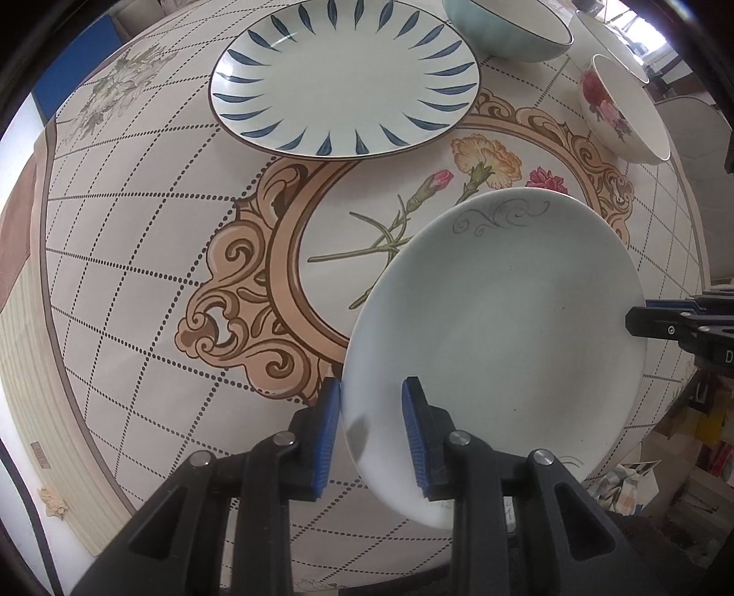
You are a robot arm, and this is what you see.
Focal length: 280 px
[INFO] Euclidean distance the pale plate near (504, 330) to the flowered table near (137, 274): 0.248 m.
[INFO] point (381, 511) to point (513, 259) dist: 0.194 m.
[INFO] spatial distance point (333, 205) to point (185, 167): 0.118 m.
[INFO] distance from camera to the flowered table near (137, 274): 0.154 m.
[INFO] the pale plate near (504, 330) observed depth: 0.142 m.
